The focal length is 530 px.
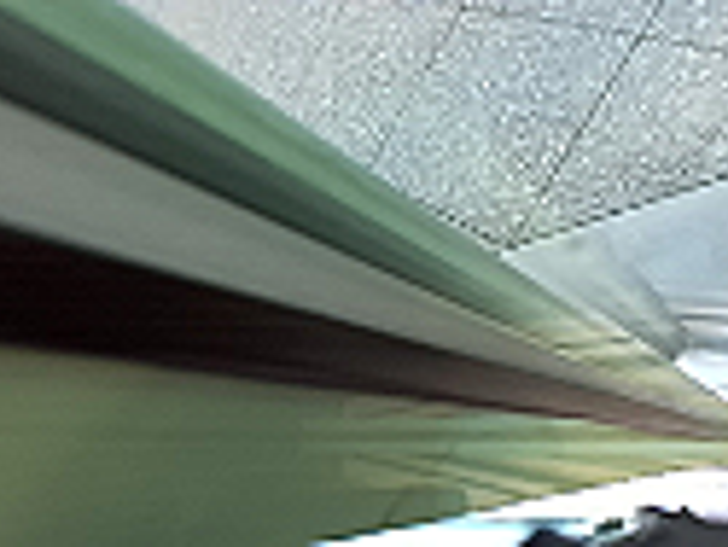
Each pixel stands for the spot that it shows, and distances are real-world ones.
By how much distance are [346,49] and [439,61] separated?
294 mm

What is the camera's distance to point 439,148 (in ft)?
3.711

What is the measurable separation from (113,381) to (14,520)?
3.0 cm

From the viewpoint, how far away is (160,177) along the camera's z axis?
0.121m

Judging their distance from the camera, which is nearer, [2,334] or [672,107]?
[2,334]

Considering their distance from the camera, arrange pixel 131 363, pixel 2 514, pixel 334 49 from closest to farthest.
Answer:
pixel 2 514 < pixel 131 363 < pixel 334 49

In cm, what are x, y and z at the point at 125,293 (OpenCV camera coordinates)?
(-5.3, 0.5, 11.9)

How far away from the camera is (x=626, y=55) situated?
969 millimetres

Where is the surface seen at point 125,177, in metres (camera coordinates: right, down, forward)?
(-0.052, -0.021, 0.117)

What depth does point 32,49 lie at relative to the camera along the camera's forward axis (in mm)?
101

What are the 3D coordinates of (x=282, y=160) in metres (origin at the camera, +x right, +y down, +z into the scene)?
(-0.021, -0.030, 0.137)

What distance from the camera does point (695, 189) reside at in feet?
2.759

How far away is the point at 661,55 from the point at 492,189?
38.9cm

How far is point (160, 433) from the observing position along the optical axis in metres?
0.120

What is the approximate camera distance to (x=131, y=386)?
0.118 metres

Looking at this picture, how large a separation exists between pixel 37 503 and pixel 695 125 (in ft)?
3.430

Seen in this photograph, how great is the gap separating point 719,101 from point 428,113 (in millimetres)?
575

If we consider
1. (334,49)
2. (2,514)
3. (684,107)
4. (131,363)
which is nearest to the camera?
(2,514)

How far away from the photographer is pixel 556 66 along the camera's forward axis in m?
1.055

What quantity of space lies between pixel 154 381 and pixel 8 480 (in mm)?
31

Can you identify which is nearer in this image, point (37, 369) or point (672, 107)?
point (37, 369)

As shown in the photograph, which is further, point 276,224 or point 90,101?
point 276,224

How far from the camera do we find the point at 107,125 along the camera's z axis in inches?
4.46
